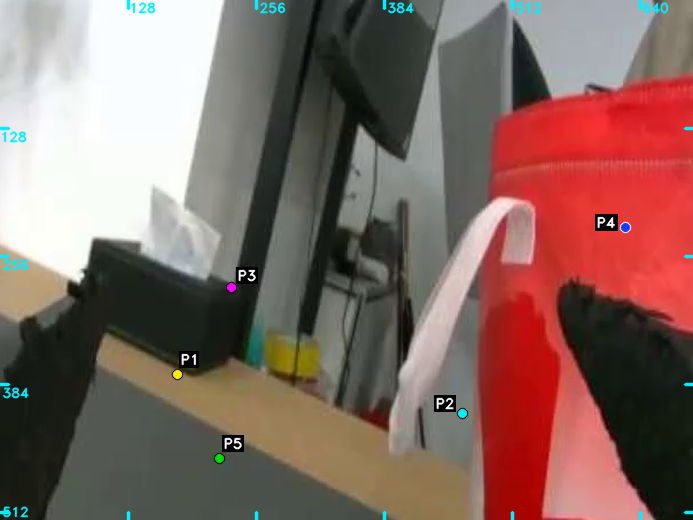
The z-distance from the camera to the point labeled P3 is 0.850 m.
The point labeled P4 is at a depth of 0.237 m.
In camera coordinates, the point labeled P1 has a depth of 0.743 m.
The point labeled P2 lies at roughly 2.904 m from the camera.
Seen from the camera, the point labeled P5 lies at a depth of 0.571 m.
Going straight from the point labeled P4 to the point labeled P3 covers 0.680 m.
